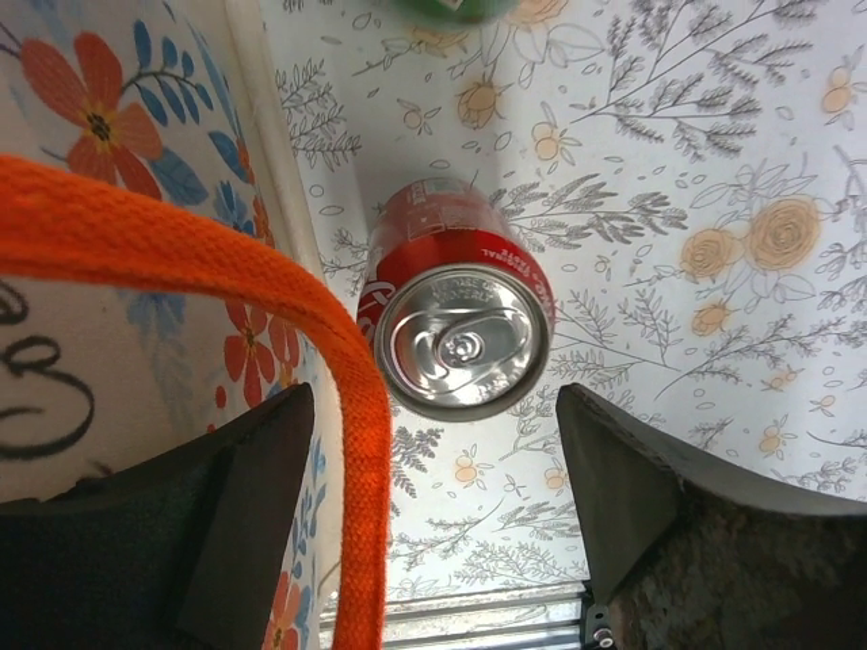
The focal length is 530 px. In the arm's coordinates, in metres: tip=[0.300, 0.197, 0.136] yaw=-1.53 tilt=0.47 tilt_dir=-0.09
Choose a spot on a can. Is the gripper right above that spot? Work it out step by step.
Can: pixel (455, 304)
Spot straight below the gripper: (433, 372)
Offset right in the image ≈ 0.007 m
Offset up in the image ≈ 0.022 m
Image right, in the arm's axes = (cos(yaw), sin(yaw)) = (cos(-1.53), sin(-1.53)) = (0.041, -0.999)
Image up, in the arm's axes = (-sin(yaw), cos(yaw)) = (0.999, 0.041)
Move = offset right * image right + offset up * image up = 0.007 * (0.041, -0.999) + 0.022 * (0.999, 0.041) = (0.022, -0.006) m
New position = tip + move = (0.300, 0.197) + (0.022, -0.006) = (0.322, 0.191) m
Distance to move = sqrt(0.022^2 + (-0.006)^2) = 0.023 m
Lined up (within 0.02 m)? 0.023 >= 0.02, so no
